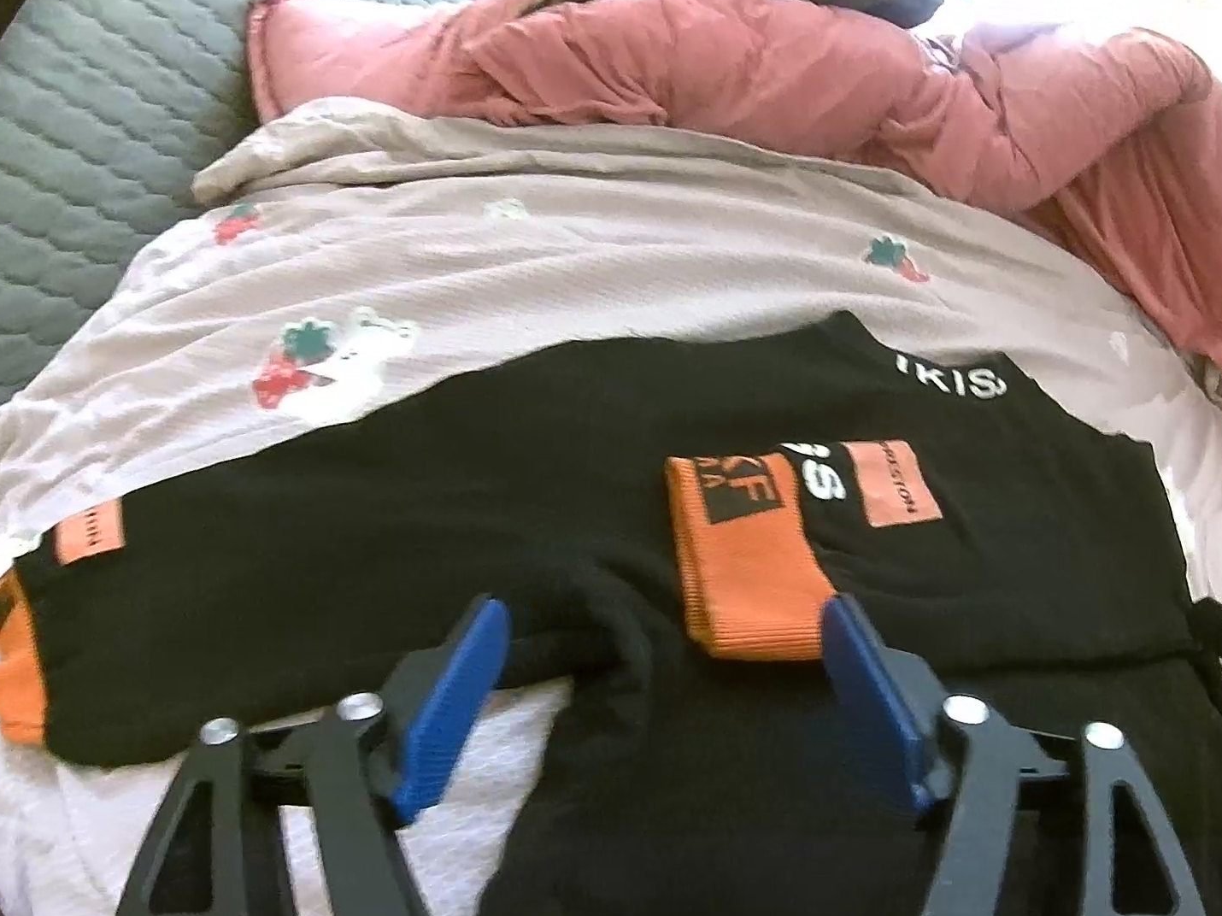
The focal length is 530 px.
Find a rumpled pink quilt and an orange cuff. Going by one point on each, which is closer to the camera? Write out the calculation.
Rumpled pink quilt: at (790, 65), depth ≈ 36.8 cm
Orange cuff: at (747, 578), depth ≈ 18.3 cm
Depths: 18.3 < 36.8
Closer to the camera: orange cuff
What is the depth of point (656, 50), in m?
0.35
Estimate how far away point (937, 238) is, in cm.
41.5
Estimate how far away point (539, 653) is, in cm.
15.6
